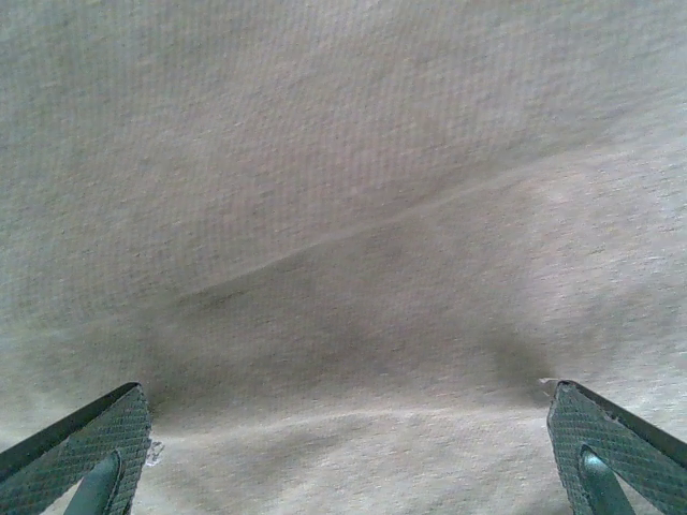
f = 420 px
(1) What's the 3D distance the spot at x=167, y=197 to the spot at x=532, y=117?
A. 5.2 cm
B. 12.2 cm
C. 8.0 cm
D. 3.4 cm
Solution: C
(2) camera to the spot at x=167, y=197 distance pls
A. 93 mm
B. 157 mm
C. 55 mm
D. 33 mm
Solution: A
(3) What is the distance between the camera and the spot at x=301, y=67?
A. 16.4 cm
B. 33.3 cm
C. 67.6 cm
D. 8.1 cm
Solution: D
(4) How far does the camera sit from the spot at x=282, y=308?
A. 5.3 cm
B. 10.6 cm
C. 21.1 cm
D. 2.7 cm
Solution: B
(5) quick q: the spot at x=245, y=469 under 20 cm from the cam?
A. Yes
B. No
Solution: A
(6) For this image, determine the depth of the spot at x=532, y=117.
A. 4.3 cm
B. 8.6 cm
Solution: B
